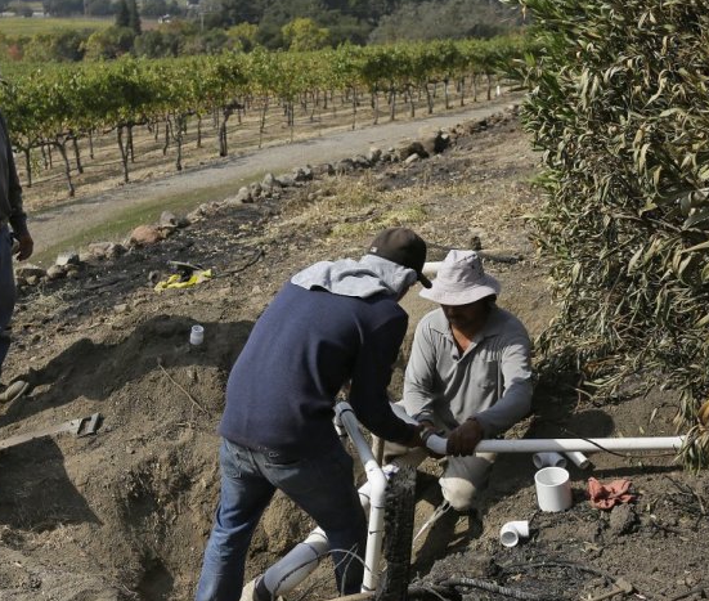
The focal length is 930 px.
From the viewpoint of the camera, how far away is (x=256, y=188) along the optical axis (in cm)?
1285

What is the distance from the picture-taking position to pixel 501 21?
256 ft

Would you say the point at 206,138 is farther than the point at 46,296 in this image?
Yes

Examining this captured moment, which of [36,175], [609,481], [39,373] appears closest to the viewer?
[609,481]

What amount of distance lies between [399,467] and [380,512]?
790mm

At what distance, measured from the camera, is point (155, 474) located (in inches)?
216

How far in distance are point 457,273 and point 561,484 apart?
113 centimetres

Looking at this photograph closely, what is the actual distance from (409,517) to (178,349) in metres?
3.86

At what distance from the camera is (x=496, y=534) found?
457 cm

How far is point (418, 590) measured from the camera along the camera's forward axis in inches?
147

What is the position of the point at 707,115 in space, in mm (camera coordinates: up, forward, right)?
(697, 3524, 1323)

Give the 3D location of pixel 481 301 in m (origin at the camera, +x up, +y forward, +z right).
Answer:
(-0.01, 4.77, 0.65)

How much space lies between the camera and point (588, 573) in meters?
3.91

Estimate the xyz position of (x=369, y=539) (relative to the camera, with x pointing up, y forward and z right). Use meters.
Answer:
(-0.96, 3.76, 0.06)

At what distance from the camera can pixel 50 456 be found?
556 centimetres

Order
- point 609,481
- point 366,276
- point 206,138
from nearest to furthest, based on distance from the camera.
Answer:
point 366,276, point 609,481, point 206,138

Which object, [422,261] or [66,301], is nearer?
[422,261]

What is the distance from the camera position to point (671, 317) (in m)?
4.58

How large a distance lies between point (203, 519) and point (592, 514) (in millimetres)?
2279

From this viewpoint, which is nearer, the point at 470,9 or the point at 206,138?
the point at 206,138

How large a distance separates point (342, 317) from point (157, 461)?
237cm

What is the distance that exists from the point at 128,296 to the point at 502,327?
4.27 meters

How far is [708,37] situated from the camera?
3659mm
